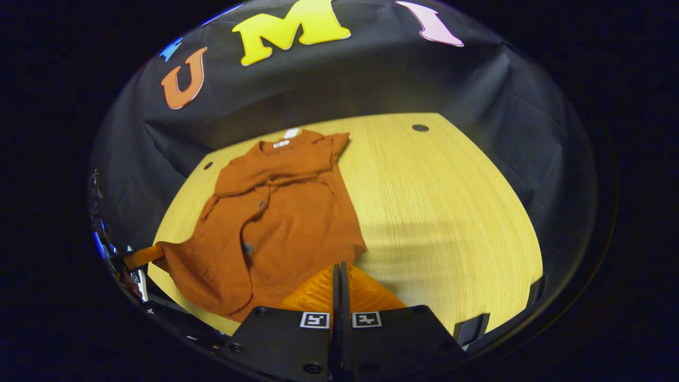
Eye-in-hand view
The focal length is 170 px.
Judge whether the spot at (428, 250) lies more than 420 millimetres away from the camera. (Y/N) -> N
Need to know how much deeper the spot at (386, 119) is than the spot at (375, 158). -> 145 millimetres
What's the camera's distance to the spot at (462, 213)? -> 243 millimetres
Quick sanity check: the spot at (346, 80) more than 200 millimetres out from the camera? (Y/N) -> Y
